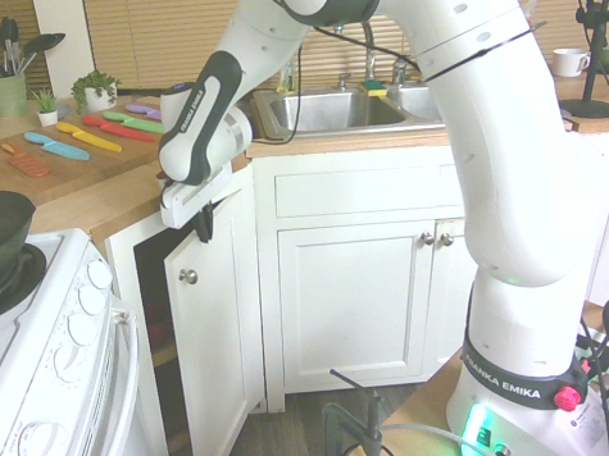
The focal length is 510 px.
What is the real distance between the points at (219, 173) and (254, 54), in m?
0.396
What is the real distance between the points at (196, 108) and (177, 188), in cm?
24.2
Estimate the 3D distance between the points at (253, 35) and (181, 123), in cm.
18.5
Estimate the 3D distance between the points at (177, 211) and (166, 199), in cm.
3.5
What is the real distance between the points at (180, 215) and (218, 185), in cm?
12.7
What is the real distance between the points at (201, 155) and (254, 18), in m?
0.230
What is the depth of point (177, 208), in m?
0.963
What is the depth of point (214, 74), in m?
0.726
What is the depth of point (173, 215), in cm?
95.8
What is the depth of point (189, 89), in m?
0.907
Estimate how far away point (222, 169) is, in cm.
106.9
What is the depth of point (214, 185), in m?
1.052
